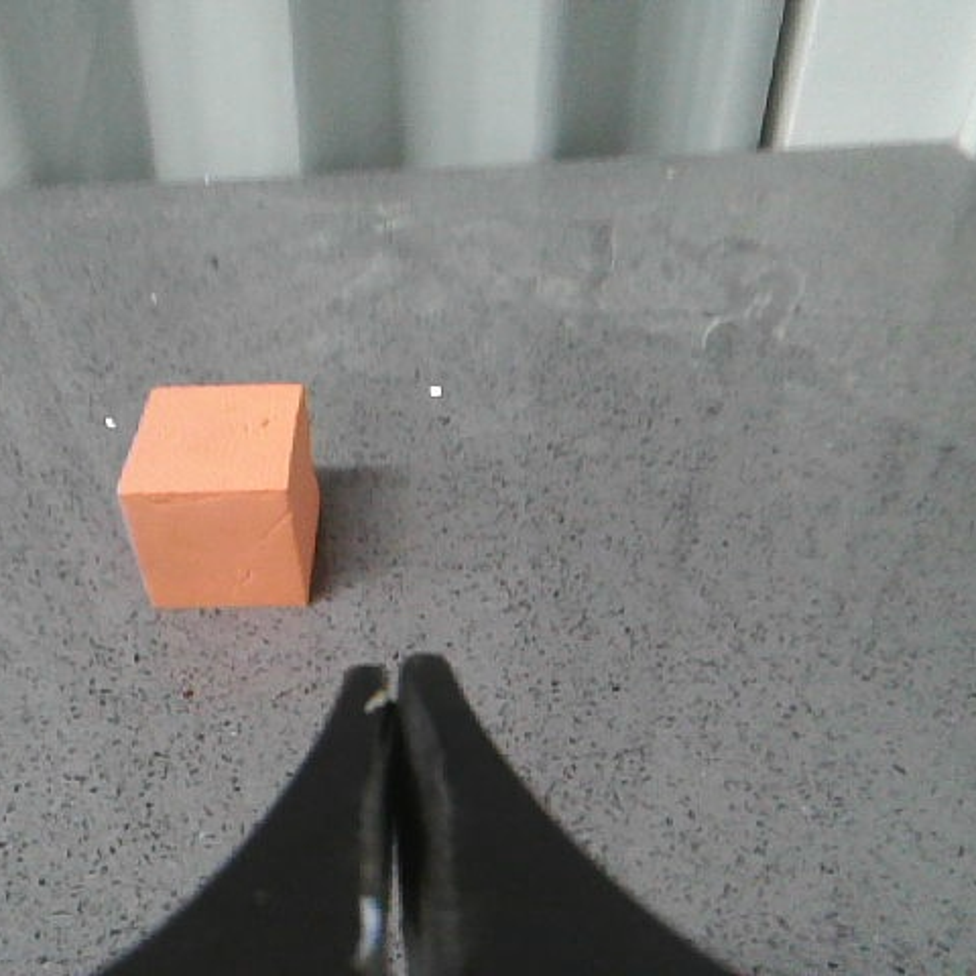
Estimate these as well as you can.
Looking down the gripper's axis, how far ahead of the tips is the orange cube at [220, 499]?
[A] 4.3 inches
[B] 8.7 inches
[B]
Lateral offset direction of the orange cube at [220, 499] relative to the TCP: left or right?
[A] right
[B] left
[B]
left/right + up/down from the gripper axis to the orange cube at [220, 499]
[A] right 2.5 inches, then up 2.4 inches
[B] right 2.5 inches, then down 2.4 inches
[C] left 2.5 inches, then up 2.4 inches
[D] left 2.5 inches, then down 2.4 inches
[D]
